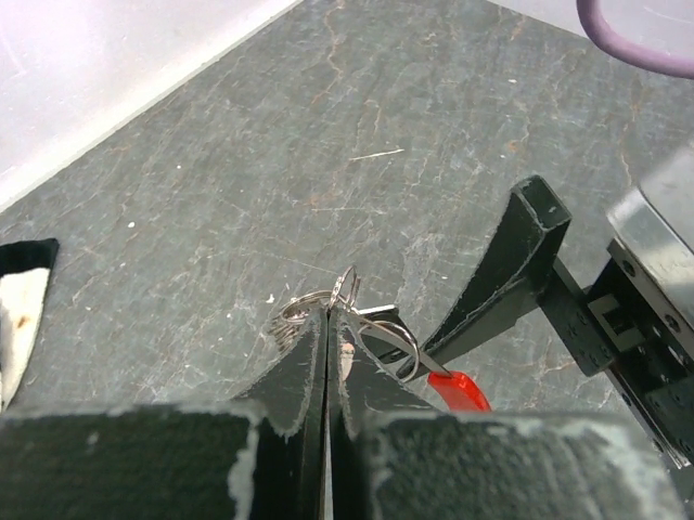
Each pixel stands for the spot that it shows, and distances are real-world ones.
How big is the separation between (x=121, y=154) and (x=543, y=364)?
56.0 cm

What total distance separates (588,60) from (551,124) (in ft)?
0.49

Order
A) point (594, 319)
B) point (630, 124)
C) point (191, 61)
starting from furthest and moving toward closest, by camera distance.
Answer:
point (191, 61) → point (630, 124) → point (594, 319)

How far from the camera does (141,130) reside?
62.7 centimetres

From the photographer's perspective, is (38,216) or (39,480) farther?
(38,216)

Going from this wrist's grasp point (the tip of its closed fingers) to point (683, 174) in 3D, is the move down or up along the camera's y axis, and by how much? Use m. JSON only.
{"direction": "up", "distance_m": 0.041}

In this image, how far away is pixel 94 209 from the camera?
56.0 cm

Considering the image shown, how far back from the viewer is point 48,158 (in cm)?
59.7

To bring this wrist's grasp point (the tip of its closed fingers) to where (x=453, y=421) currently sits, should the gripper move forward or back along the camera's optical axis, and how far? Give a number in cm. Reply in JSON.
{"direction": "back", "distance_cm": 11.6}

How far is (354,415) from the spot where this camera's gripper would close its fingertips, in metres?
0.08

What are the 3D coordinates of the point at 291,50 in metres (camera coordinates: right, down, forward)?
(-0.085, -0.317, 0.704)

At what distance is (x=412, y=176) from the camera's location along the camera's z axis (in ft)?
1.86

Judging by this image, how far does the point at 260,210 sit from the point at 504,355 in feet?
1.01

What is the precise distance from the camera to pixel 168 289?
0.50m

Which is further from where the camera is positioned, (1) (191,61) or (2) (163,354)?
(1) (191,61)

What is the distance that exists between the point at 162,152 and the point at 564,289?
55.1cm

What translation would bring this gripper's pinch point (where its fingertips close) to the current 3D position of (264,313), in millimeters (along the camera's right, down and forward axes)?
(-80, 36, 331)

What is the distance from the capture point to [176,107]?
0.65 m

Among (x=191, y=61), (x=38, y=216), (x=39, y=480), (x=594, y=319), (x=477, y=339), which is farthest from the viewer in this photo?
(x=191, y=61)

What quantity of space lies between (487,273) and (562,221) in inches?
1.64

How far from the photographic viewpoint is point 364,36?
713mm

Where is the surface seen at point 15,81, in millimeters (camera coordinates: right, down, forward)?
(-387, -208, 532)

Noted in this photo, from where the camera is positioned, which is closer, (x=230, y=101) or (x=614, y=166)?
(x=614, y=166)

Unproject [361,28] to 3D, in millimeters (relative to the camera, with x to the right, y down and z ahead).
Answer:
(22, -358, 724)

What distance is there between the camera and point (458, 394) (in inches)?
6.43

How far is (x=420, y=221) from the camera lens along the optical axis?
0.53 meters

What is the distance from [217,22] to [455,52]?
0.36 metres
